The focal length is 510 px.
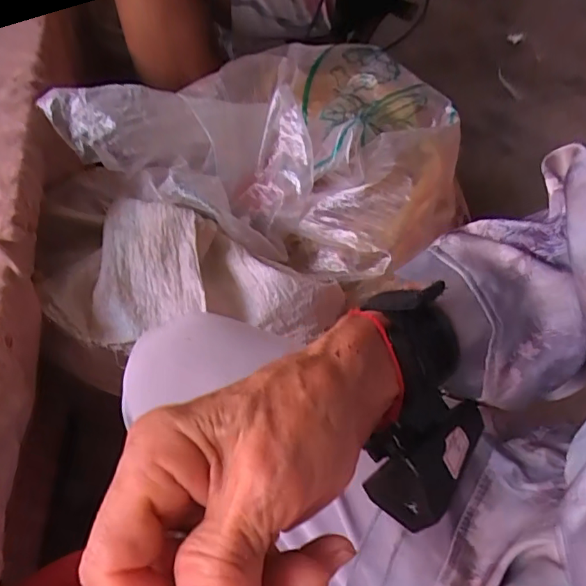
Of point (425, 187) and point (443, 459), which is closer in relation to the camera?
point (443, 459)

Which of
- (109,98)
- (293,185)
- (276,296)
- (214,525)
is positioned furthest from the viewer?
(293,185)

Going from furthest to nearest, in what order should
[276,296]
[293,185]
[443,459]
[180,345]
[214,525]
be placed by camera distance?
[293,185], [276,296], [180,345], [443,459], [214,525]

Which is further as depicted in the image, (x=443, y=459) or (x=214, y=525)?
(x=443, y=459)

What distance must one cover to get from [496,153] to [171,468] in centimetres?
109.4

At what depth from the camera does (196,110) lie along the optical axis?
556mm

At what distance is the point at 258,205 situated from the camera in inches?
22.94

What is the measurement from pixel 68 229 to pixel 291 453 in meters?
0.434

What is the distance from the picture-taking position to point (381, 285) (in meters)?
0.577

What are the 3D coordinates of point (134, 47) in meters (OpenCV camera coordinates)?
(-0.215, -0.334, 0.696)

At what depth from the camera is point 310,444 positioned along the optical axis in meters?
0.163

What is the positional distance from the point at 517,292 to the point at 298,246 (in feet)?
1.236

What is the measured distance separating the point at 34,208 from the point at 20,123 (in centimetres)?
10.1

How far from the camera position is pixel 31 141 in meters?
0.471

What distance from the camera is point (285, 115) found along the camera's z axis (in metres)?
0.581

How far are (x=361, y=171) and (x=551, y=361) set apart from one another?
14.51 inches

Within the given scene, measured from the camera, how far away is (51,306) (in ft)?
1.378

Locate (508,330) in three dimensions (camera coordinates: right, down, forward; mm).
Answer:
(104, 18, 246)

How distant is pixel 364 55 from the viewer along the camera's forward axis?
24.95 inches

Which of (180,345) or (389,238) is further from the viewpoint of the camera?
(389,238)

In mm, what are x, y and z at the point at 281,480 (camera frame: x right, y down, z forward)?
(-4, 56, 152)

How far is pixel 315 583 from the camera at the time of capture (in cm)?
16.3

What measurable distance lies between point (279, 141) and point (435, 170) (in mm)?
194
